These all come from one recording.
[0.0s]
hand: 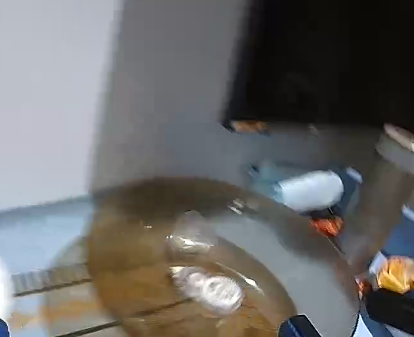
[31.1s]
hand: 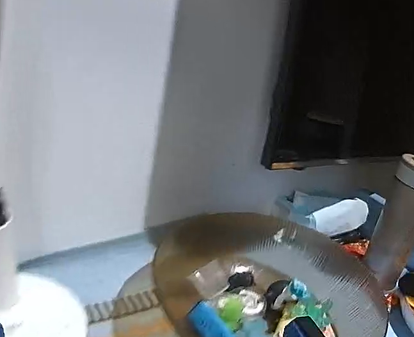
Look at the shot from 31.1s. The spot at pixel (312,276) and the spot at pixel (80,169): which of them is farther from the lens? the spot at pixel (312,276)
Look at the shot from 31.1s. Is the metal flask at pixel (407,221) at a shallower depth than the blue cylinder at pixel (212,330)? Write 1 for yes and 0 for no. 0
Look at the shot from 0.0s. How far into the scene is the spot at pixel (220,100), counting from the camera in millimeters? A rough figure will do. about 510 mm
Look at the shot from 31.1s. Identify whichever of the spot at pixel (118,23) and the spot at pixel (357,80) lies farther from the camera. the spot at pixel (357,80)
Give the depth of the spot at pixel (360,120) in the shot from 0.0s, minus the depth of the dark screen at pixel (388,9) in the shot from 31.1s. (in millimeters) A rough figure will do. 72 mm
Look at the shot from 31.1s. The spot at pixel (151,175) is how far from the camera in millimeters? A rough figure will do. about 492 mm
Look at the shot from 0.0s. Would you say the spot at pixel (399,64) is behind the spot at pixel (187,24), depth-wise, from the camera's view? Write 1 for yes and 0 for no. 1
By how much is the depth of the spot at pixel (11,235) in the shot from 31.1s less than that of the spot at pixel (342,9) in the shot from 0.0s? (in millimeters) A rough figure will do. 72 mm
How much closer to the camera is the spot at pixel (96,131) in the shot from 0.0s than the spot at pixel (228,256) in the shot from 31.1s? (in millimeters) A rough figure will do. 79 mm
